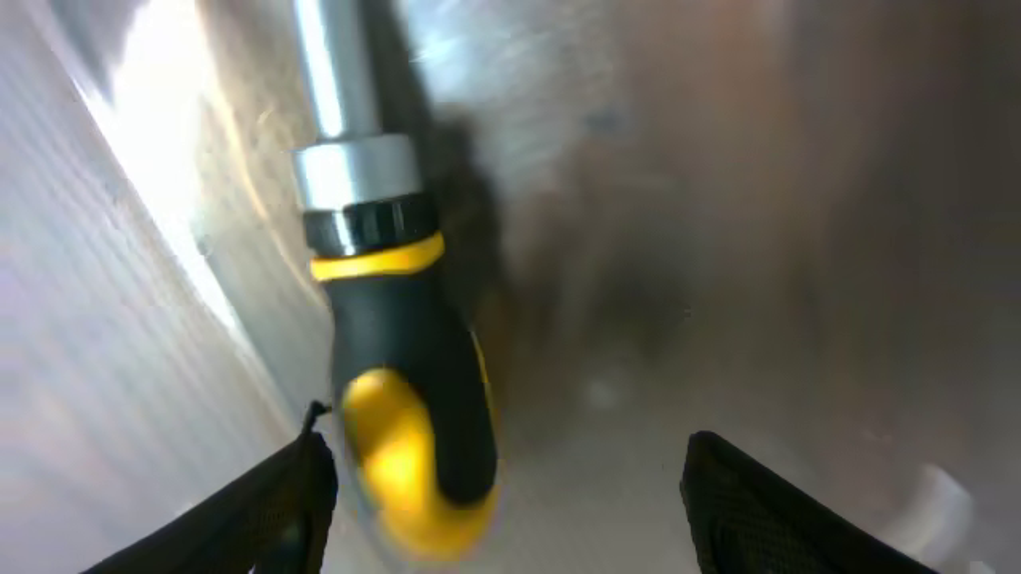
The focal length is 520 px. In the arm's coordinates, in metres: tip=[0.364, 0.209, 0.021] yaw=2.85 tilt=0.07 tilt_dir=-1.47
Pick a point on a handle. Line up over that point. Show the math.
Handle: pixel (407, 431)
Spot straight below the gripper: (509, 383)
Error right in the picture ≈ -0.018 m
Error up in the picture ≈ 0.008 m (measured parallel to the ground, though from here the point appears below the landing spot)
Picture right, in the arm's axes = (cos(yaw), sin(yaw)) = (cos(2.85), sin(2.85)) = (-0.958, 0.287)
Picture up, in the arm's axes = (-sin(yaw), cos(yaw)) = (-0.287, -0.958)
Move = error right × picture right + error up × picture up = -0.018 × (-0.958, 0.287) + 0.008 × (-0.287, -0.958) = (0.015, -0.013) m
Target = tip + move = (0.364, 0.209) + (0.015, -0.013) = (0.379, 0.196) m
Length of the move = √(0.015² + (-0.013)²) = 0.01985 m
Lined up already (within 0.02 m)? 0.01985 < 0.02, so yes
